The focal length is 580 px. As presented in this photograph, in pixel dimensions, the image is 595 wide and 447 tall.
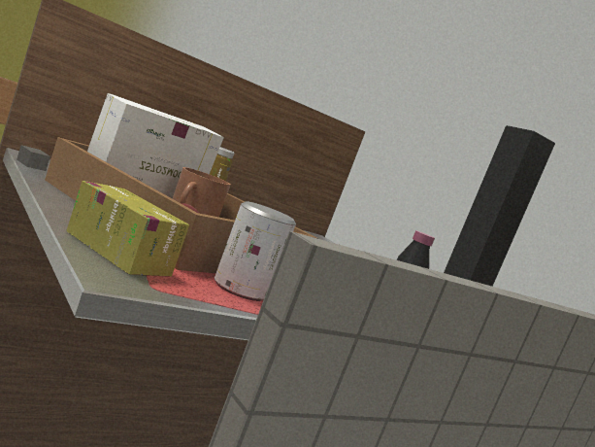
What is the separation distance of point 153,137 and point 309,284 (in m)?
0.744

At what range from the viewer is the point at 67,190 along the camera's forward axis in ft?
3.029

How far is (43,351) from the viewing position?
129.6cm

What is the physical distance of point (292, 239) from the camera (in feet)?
0.914

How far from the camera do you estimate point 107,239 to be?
675 millimetres

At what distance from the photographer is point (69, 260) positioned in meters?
0.623

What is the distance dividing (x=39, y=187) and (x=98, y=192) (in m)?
0.275

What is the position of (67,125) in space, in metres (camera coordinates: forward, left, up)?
(1.186, 0.467, 0.198)

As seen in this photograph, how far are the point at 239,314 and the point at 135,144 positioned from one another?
1.341ft

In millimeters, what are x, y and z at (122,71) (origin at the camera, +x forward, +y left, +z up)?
(1210, 361, 313)

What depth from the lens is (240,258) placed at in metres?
0.714

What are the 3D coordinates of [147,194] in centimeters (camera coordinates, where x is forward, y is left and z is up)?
(79.6, 20.5, 3.9)

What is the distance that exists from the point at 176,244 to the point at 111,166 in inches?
9.60

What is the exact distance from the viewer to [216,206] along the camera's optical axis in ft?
3.233

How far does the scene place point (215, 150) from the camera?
3.474 feet

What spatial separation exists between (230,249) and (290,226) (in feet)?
0.262

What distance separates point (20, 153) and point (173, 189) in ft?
0.947

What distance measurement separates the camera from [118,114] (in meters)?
0.906
